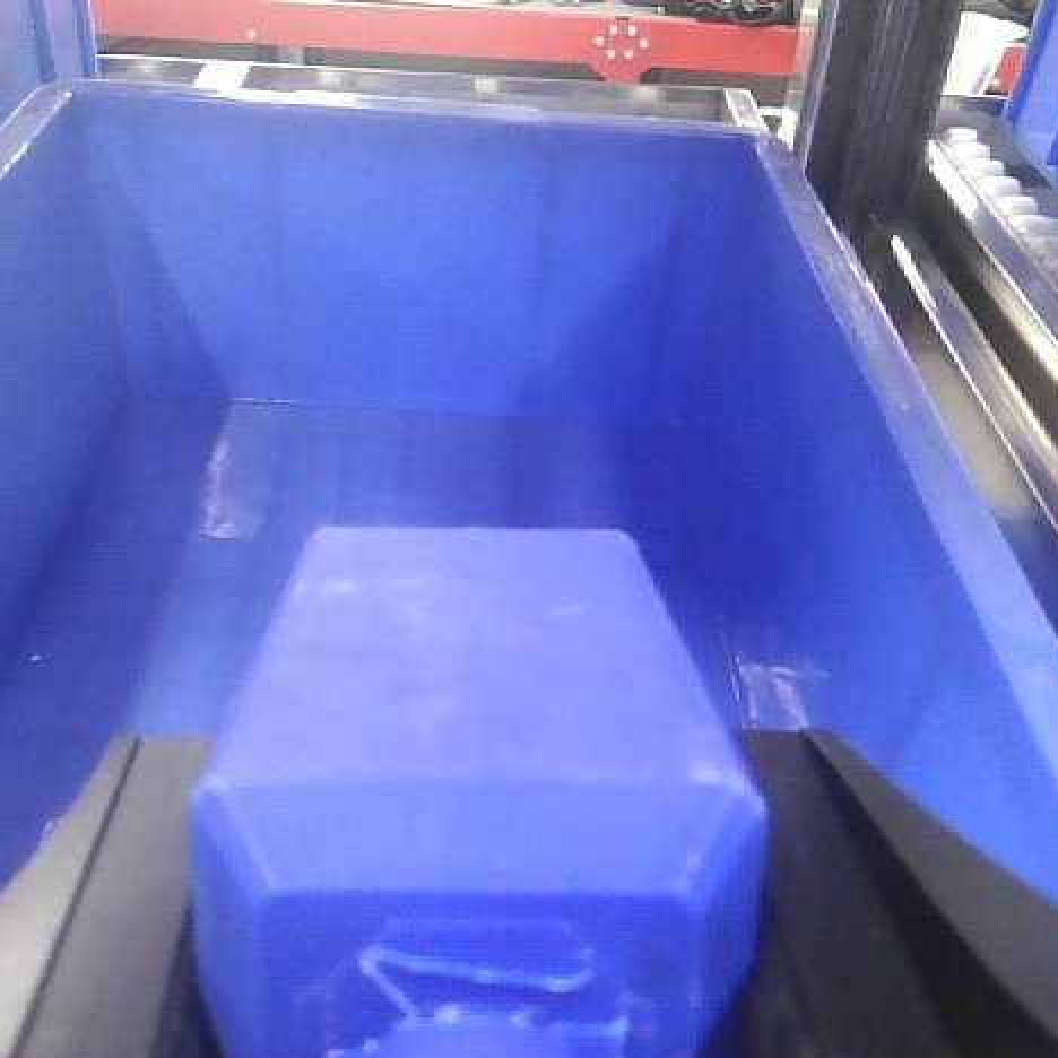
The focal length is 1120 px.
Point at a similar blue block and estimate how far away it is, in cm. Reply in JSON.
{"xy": [482, 819], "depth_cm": 7.1}
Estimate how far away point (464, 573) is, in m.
0.105
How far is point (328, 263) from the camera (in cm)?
57.1
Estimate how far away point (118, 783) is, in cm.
9.6
